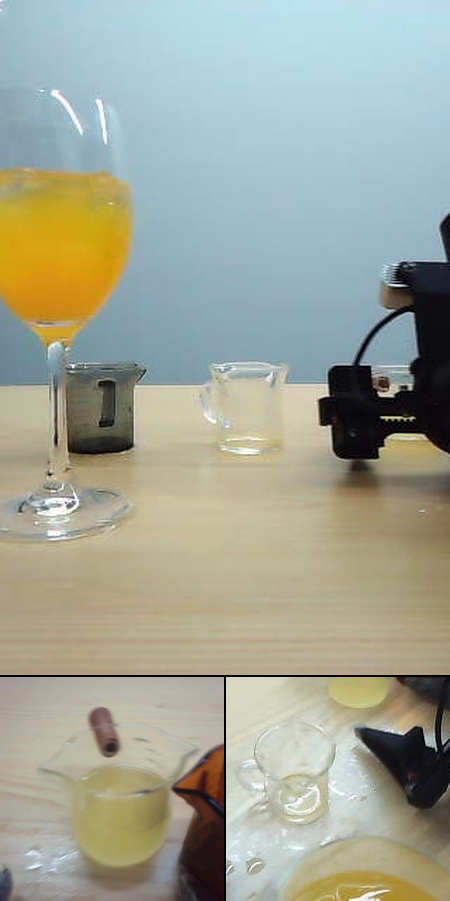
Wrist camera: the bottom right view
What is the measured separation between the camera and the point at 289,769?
0.441 meters

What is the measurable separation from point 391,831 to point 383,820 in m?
0.011

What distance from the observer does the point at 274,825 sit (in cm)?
41.0

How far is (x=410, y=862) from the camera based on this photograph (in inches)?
15.45

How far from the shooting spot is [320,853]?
1.301 feet

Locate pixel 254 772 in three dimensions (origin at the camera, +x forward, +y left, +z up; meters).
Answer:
(0.439, 0.072, 0.014)

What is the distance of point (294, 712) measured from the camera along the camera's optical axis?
48.1 centimetres

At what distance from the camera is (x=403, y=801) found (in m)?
0.425

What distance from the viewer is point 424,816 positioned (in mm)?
417

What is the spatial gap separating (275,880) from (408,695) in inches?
8.89

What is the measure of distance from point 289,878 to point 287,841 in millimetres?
31

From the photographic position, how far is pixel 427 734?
46.7 centimetres

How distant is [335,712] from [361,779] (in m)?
0.082

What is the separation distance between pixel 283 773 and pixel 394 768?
9.5 cm

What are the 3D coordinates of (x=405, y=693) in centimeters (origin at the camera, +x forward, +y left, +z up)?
(49.7, -6.5, 9.3)

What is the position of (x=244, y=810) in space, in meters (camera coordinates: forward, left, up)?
(0.417, 0.077, -0.018)

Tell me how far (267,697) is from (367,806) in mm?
156

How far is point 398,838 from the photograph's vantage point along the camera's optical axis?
405mm
